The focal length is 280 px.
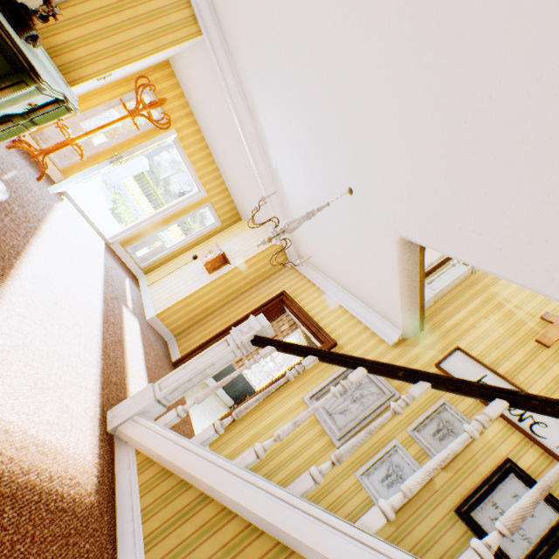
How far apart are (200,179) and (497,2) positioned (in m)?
5.59

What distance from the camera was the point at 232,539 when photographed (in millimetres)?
1611

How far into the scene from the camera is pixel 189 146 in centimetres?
573

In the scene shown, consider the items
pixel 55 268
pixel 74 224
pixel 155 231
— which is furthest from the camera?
pixel 155 231

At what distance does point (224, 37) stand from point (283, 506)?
5.03 meters

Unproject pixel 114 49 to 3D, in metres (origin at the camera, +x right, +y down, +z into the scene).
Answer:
(-1.99, -2.78, 3.37)

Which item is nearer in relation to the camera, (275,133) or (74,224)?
(275,133)

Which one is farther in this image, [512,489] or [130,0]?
[130,0]

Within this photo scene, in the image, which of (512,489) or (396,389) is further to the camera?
(396,389)

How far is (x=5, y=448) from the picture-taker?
1.48 m

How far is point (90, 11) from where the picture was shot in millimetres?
3146

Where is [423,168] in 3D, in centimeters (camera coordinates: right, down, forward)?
(113, -87, 219)

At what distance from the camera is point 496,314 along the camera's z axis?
151 inches

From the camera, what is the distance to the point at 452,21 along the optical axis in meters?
1.53

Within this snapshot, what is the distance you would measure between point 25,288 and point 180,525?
88.9 inches

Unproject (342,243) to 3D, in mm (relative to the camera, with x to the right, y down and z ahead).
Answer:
(908, -520, 4008)

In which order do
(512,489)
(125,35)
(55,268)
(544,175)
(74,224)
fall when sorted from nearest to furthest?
1. (544,175)
2. (512,489)
3. (55,268)
4. (125,35)
5. (74,224)

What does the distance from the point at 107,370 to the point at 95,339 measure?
0.39 metres

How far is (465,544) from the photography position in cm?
241

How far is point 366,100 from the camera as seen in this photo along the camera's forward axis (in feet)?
7.55

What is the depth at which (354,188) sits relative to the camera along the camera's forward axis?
3.08 metres

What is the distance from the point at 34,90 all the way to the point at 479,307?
507cm

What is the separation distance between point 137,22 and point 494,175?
4.23 metres
